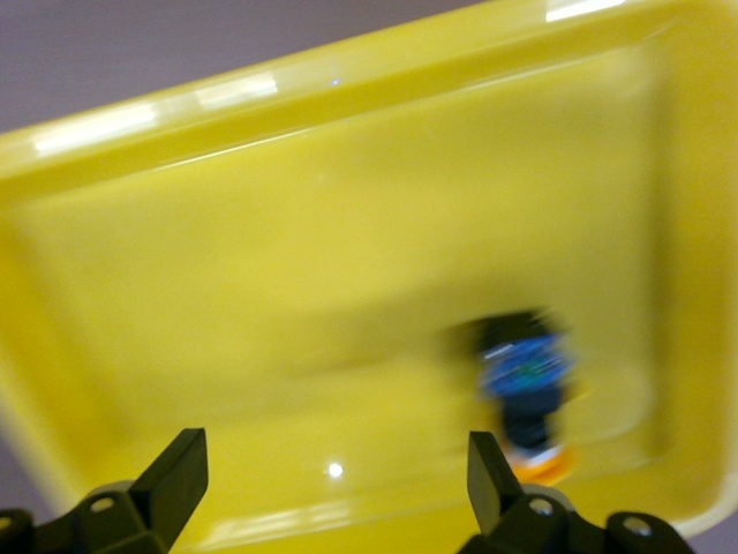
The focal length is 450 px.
the yellow tray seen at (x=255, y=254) distance from fingertips:
9.0 cm
